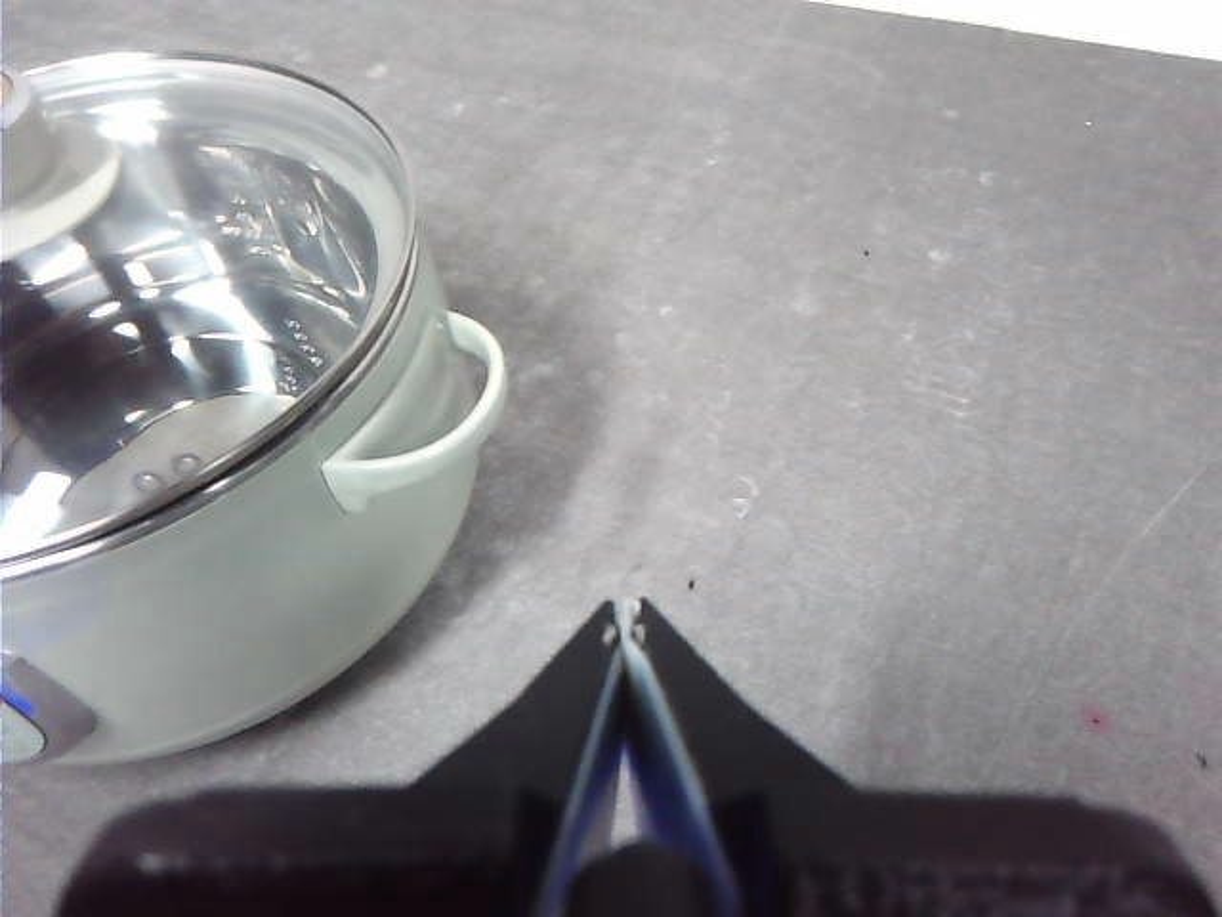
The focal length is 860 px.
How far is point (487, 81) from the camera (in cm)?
60.5
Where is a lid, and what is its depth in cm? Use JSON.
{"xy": [205, 218], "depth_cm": 37.0}
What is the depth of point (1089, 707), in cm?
32.1
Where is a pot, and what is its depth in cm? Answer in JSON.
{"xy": [256, 295], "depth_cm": 39.3}
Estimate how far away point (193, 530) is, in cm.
23.3
